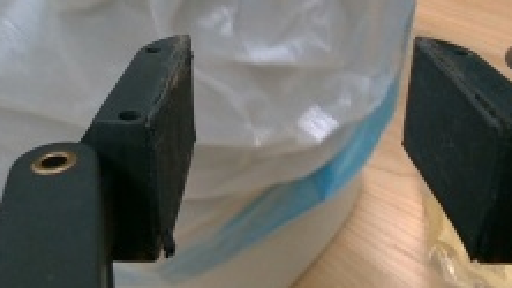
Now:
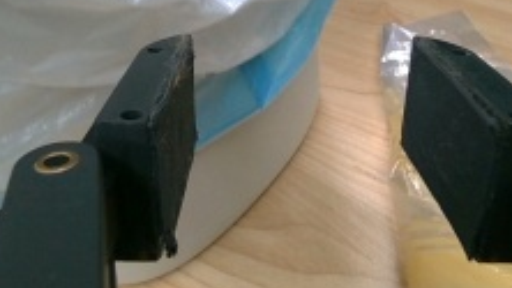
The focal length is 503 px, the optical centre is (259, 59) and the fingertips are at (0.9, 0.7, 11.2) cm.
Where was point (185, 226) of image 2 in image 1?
out of view
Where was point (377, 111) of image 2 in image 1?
[413, 192]
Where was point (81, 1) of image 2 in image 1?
[223, 148]
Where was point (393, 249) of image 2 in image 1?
out of view
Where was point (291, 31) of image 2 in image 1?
[353, 138]
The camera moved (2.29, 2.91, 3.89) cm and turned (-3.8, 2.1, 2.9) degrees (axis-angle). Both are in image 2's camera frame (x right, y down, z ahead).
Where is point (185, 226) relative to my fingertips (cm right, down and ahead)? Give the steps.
Same point in image 1: out of view, so can't triangulate
Estimated depth ≈ 22.2 cm
Right of the camera = (x - centre x) * depth / focal length = (185 - 259) * 22.2 / 503 = -3.3 cm
Down from the camera = (y - centre y) * depth / focal length = (226 - 59) * 22.2 / 503 = 7.4 cm
From the fingertips = (right, down, depth) - fingertips = (-3.3, 7.4, 22.2) - (0.9, 0.7, 11.2) = (-4.2, 6.7, 11.0) cm
If I closed now, would that point be between the fingertips? no
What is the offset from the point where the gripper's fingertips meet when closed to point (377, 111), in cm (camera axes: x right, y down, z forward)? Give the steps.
Same point in image 1: (413, 192)
Lens distortion: small
With the camera's turn undone = (413, 192) rotated by (3.8, -2.1, -2.9) degrees = (396, 148)
Parallax in y = 148 - 111 = 37 px
Pixels from centre = 148 - 59 = 89 px
Depth = (focal length * move down - pixels from centre * move ahead) / parallax = (503 * 2.91 - 89 * 3.89) / 37 = (1463.73 - 346.21) / 37 = 1117.52 / 37 = 30.2 cm
Right of the camera = (x - centre x) * depth / focal length = (377 - 259) * 30.2 / 503 = 7.1 cm
Down from the camera = (y - centre y) * depth / focal length = (111 - 59) * 30.2 / 503 = 3.1 cm
From the fingertips = (right, down, depth) - fingertips = (7.1, 3.1, 30.2) - (0.9, 0.7, 11.2) = (6.2, 2.4, 19.0) cm
If I closed now, would that point be between the fingertips? no
